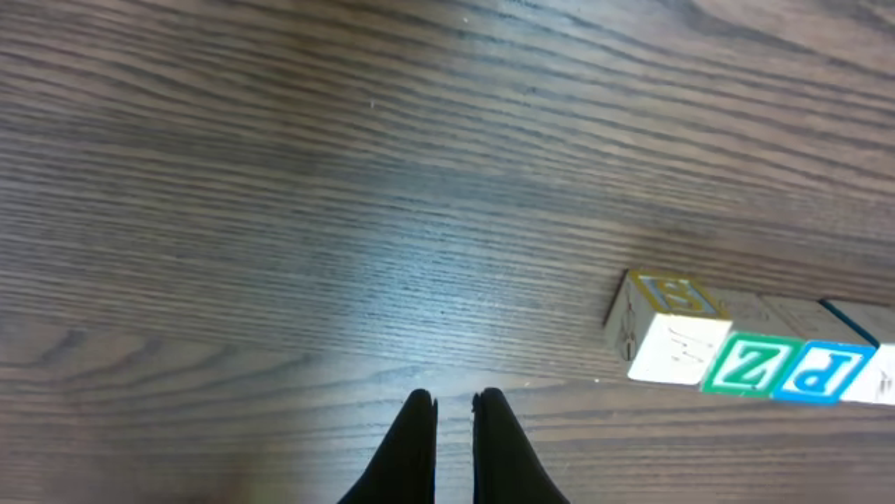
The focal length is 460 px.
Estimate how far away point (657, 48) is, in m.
0.141
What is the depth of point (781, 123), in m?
0.154
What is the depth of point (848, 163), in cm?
16.2
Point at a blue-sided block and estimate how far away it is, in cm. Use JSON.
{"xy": [828, 364], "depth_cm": 17.0}
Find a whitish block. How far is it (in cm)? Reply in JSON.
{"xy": [666, 322], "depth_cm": 15.7}
